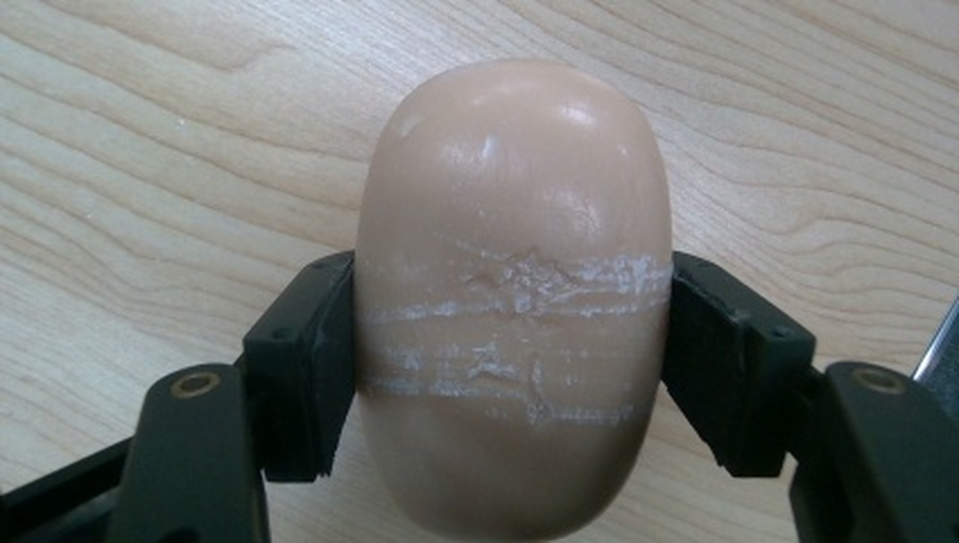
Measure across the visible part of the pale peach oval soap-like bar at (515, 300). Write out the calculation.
Physical span ≈ 5.4 cm
Endpoints: (356, 300), (668, 300)
Span in pixels = 668 − 356 = 312 px
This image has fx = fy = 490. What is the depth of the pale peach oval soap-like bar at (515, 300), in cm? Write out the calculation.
Depth = focal length × physical span ÷ span in pixels = 490 × 5.4 ÷ 312 = 8.5 cm
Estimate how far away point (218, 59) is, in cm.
12.6
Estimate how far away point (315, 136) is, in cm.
12.9
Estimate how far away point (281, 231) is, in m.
0.13
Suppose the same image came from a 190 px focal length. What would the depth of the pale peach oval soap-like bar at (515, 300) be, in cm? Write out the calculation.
Depth = focal length × physical span ÷ span in pixels = 190 × 5.4 ÷ 312 = 3.3 cm
